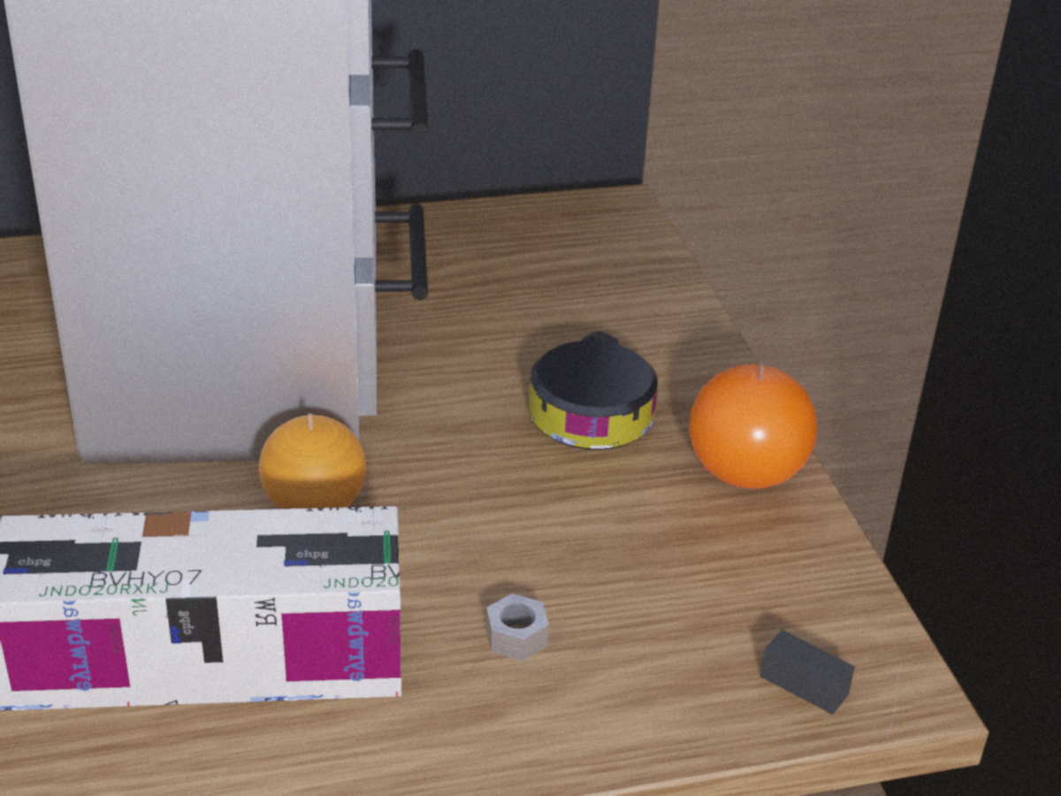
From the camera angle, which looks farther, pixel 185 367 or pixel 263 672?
pixel 185 367

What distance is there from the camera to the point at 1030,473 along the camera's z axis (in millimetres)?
1385

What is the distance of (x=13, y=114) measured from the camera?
1.215 metres

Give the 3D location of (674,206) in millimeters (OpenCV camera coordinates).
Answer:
(257, -342, 2826)

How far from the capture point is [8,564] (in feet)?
2.674

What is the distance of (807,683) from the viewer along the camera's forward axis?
85.8cm

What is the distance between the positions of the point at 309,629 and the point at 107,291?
0.829 ft

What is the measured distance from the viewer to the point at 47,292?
116.5 cm

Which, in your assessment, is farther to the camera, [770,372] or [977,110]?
[977,110]

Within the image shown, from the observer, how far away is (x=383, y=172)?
1320 millimetres

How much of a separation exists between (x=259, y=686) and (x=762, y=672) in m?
0.275

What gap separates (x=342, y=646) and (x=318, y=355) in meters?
0.213

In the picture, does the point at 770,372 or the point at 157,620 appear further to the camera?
the point at 770,372

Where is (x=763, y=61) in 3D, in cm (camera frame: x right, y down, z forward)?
(49.3, -71.2, 334.9)

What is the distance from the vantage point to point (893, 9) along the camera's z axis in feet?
11.849

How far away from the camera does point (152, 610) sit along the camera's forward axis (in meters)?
0.803

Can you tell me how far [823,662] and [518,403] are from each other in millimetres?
308
